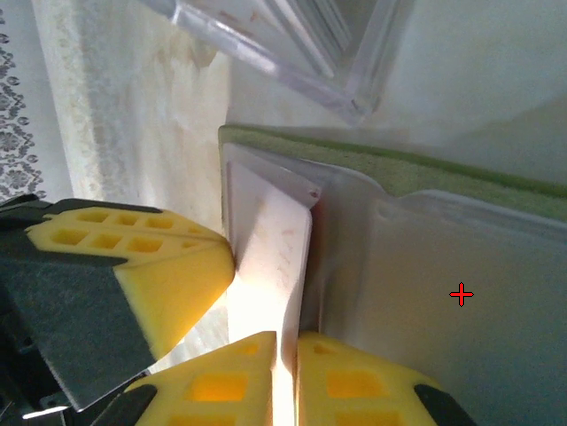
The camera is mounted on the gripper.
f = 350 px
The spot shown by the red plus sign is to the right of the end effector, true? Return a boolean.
True

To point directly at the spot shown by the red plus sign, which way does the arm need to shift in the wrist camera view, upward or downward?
Up.

